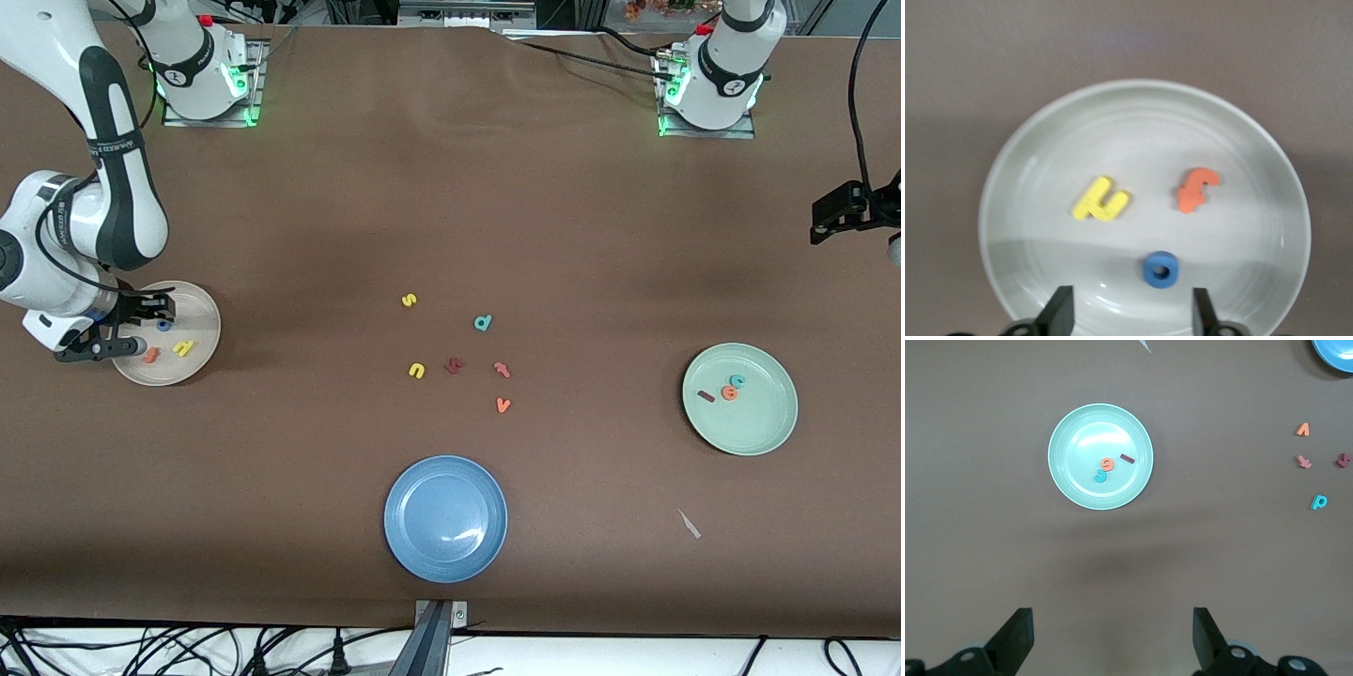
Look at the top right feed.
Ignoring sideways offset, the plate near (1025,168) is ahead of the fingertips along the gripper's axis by 3.2 centimetres.
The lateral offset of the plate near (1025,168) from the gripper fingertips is 6.7 centimetres left.
